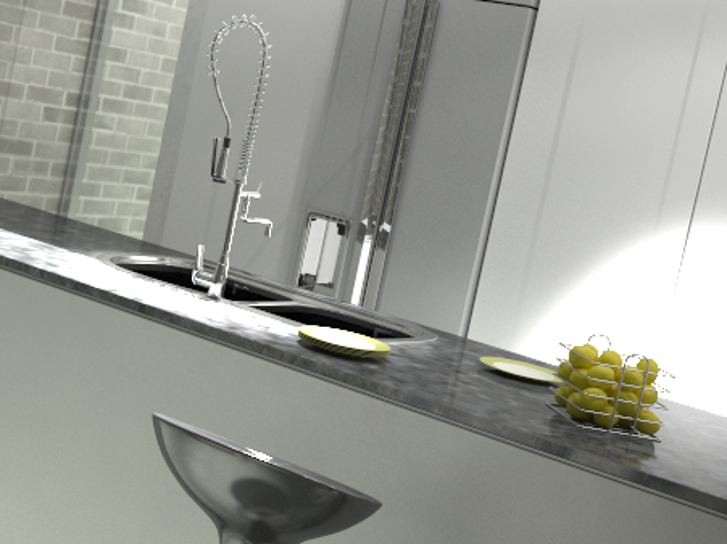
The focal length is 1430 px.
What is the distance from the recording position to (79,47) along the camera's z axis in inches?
269

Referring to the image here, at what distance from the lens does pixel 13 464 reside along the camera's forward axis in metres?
3.63

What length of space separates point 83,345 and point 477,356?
1001 mm

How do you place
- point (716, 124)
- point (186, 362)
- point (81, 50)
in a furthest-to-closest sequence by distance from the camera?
point (81, 50) > point (716, 124) > point (186, 362)

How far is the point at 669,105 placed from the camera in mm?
4733

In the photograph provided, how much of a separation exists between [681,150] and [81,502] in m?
2.30

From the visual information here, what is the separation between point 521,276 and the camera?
16.4 feet

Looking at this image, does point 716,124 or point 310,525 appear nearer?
point 310,525

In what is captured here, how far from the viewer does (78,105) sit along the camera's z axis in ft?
22.7

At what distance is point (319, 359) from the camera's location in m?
3.18

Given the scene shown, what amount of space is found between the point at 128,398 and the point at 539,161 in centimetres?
204

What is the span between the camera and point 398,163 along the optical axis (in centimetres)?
517

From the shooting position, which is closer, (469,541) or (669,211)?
(469,541)

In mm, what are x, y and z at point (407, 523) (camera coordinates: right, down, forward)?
(87, 523, 3040)

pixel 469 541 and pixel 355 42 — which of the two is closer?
pixel 469 541

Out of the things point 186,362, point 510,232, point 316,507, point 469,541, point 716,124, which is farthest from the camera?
point 510,232

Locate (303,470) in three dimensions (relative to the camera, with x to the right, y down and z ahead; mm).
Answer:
(-121, 395, 2876)

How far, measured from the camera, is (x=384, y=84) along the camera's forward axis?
5228mm

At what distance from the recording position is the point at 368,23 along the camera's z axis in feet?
17.3

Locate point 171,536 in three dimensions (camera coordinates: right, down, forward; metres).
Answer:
(-0.45, 0.62, 3.36)

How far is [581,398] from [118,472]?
44.4 inches

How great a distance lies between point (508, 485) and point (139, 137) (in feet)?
13.7

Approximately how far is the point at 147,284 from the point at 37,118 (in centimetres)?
326
